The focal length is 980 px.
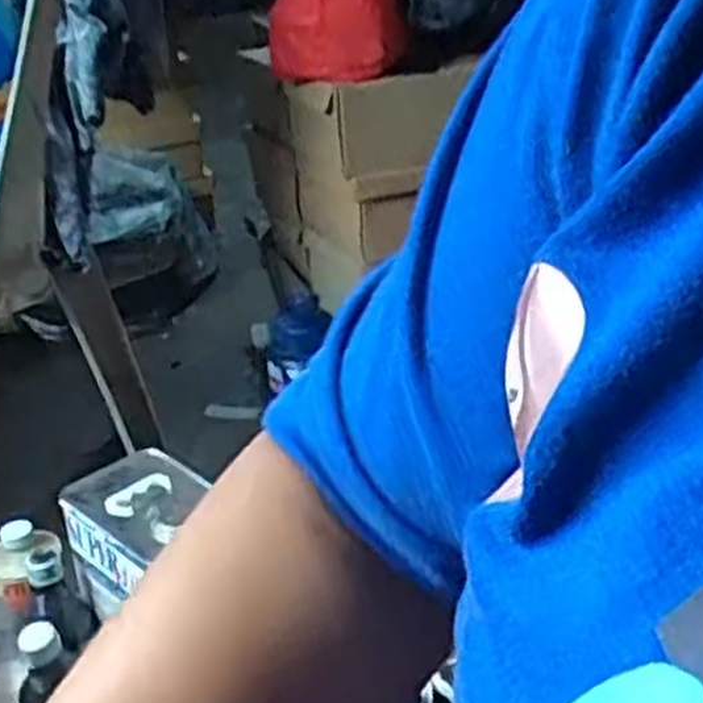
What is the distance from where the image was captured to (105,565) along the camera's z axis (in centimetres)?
89.0

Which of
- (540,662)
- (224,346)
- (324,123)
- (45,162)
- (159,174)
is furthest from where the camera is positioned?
(159,174)

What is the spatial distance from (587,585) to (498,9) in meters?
1.150

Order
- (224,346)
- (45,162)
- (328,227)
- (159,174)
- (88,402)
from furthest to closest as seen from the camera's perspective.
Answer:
(159,174), (224,346), (88,402), (328,227), (45,162)

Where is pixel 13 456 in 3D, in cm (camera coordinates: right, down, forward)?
(-44.5, 13.8, 132.1)

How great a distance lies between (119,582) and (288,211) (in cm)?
71.8

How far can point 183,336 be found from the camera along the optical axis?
5.624 ft

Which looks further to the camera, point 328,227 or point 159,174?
point 159,174

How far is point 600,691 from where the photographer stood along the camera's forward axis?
0.522 feet

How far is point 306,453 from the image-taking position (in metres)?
0.309

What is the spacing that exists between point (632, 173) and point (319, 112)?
0.918m

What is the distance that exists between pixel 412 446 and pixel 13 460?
3.795 ft

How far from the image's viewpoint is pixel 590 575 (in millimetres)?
172

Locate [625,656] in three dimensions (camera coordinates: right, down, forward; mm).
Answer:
(45, 50, 158)

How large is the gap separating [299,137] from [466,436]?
89.0 centimetres

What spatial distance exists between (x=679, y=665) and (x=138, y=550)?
2.433 feet

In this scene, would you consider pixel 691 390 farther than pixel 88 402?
No

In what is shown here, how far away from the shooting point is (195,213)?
1.826 m

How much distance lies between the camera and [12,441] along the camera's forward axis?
1312 millimetres

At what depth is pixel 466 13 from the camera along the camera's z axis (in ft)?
3.809

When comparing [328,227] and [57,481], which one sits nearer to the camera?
[328,227]

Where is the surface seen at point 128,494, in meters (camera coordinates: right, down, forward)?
(-0.205, 0.131, 0.914)

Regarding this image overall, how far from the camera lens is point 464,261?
247mm
